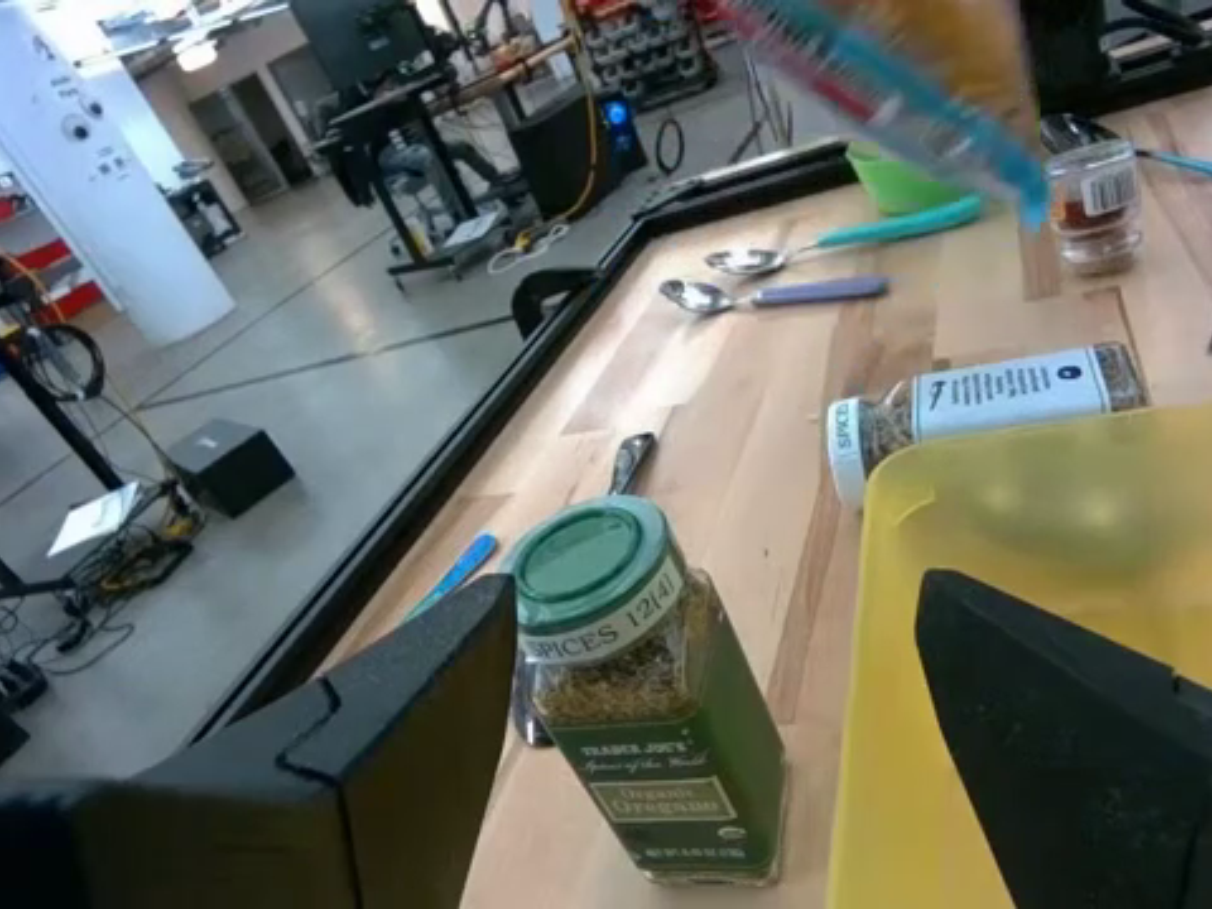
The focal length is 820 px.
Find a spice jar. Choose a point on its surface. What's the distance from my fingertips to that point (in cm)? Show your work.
Where the fingertips would meet: at (719, 605), depth: about 11.0 cm
Spice jar: at (1094, 188), depth: about 39.3 cm
Ahead = object depth - fingertip depth = 39.3 - 11.0 = 28.3 cm
Right of the fingertips: about 20.8 cm
Down from the fingertips: about -15.2 cm
Distance = sqrt(ahead^2 + right^2 + down^2) = sqrt(28.3^2 + 20.8^2 + (-15.2)^2) = 38.3 cm
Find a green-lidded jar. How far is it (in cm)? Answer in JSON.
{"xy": [650, 703], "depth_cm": 19.3}
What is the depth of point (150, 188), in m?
4.839
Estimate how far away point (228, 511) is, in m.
3.039
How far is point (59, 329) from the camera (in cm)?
295.4
